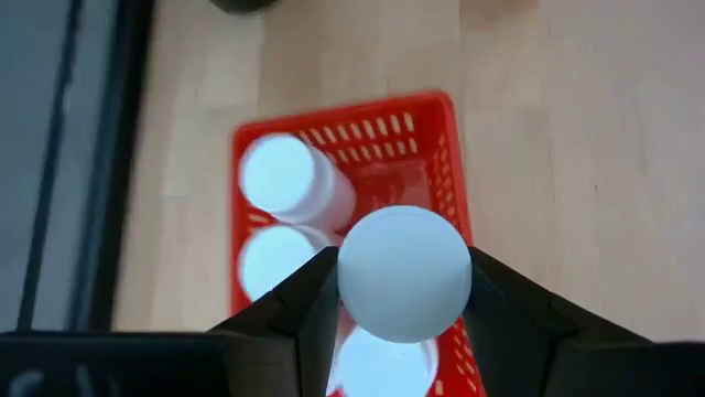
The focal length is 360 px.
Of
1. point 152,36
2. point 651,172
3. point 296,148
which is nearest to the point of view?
point 296,148

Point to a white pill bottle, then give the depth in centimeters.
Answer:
[404, 274], 9.1 centimeters

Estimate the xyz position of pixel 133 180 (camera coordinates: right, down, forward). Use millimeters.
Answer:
(-162, -16, 258)

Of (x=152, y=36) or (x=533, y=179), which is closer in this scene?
(x=533, y=179)

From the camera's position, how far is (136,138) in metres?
0.27

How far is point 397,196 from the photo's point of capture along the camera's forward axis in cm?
21.4

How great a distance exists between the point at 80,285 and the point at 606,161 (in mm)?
329

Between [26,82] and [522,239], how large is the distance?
401mm

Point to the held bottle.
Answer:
[381, 369]

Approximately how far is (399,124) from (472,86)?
0.222 feet

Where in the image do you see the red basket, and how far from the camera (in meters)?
[441, 143], 0.177 meters

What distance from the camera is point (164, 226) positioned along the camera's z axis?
24.6 cm

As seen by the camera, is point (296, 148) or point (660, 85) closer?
point (296, 148)

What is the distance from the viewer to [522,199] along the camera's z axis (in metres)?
0.20

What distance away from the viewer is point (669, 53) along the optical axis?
0.647 feet

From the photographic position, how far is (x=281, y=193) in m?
0.15

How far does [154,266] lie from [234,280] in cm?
11.3

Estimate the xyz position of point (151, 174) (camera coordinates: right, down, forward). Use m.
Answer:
(-0.148, -0.020, 0.256)

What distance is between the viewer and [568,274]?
188 mm

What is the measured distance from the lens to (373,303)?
3.60 inches
